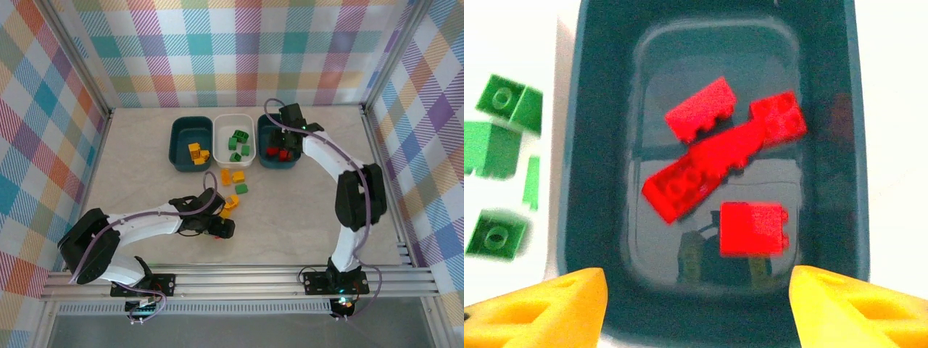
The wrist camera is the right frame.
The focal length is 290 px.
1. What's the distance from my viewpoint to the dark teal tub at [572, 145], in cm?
16.4 centimetres.
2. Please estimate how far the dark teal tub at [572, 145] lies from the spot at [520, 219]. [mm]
108 millimetres.
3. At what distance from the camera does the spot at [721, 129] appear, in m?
0.217 metres.
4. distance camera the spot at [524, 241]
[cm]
22.6 centimetres.
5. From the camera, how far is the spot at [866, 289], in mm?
73 millimetres.
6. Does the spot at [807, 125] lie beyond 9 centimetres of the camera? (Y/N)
Y.
